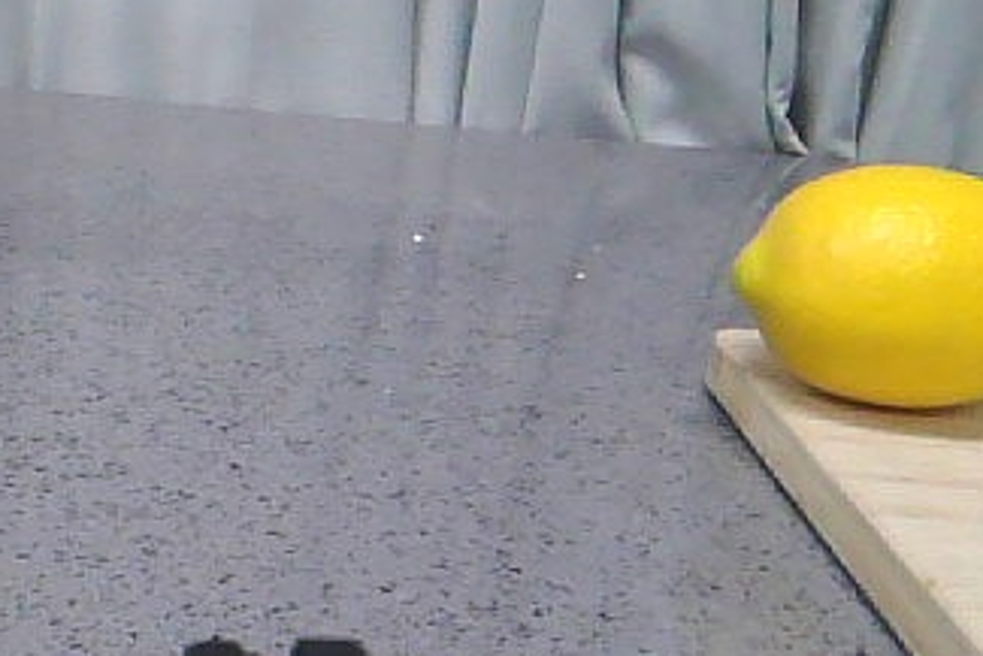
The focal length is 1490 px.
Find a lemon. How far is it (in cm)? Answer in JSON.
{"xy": [902, 285], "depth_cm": 37.5}
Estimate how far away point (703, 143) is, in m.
0.787
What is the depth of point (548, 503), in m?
0.378
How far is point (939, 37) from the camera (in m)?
0.760
